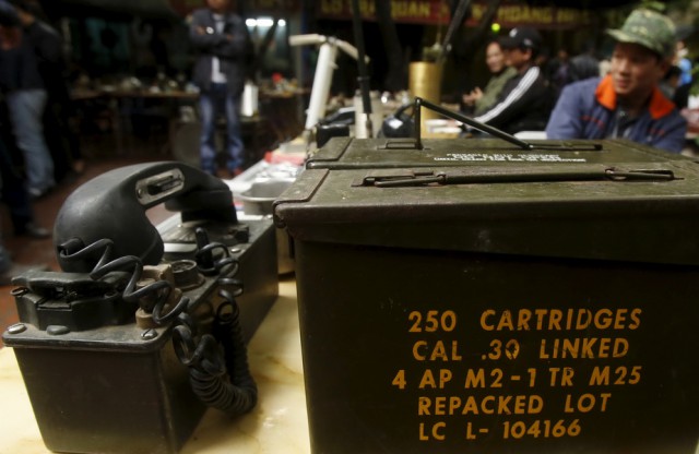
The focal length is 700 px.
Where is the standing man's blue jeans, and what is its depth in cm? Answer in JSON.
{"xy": [32, 138], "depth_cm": 470.0}
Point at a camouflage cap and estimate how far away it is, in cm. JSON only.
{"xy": [648, 32], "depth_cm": 236.9}
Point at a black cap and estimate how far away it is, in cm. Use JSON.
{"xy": [522, 39], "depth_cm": 415.2}
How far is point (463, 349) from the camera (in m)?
1.244
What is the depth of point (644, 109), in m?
2.589
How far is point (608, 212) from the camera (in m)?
1.181
